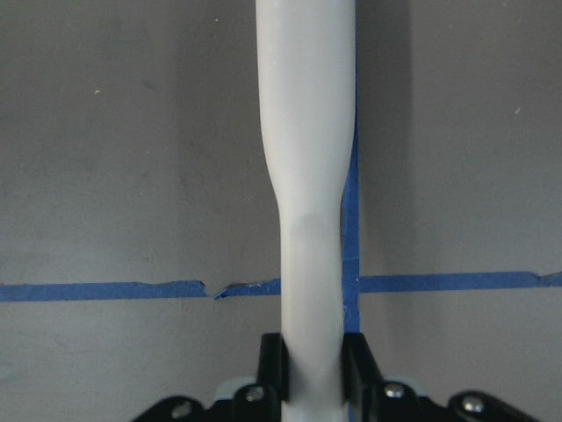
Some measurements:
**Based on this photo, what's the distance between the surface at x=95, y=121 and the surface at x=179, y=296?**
Approximately 108mm.

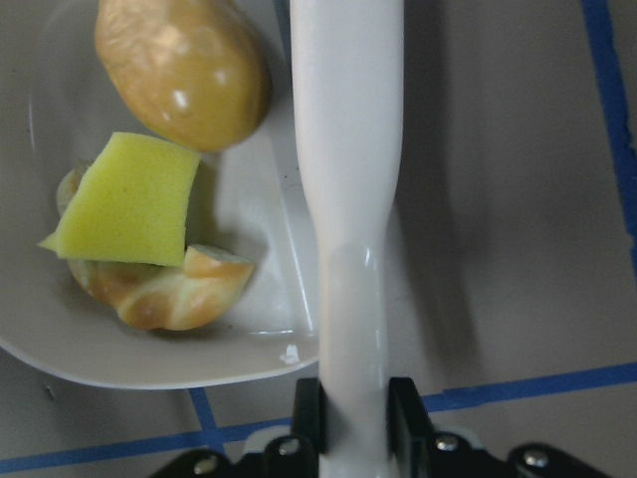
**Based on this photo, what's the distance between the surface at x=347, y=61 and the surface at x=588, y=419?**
Approximately 205mm.

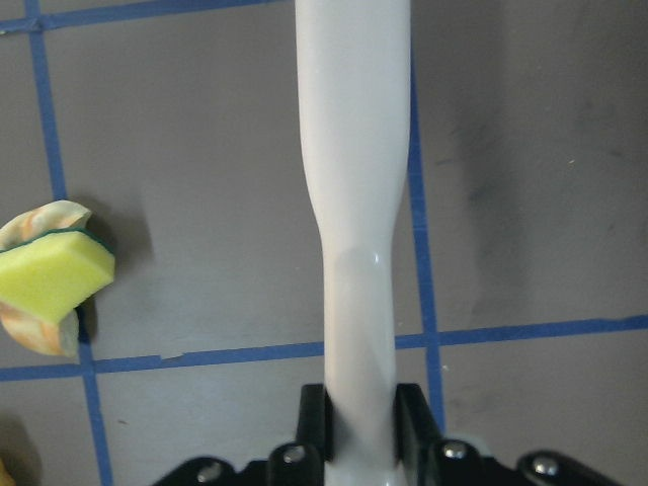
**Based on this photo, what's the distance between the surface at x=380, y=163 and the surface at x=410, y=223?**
Approximately 157mm.

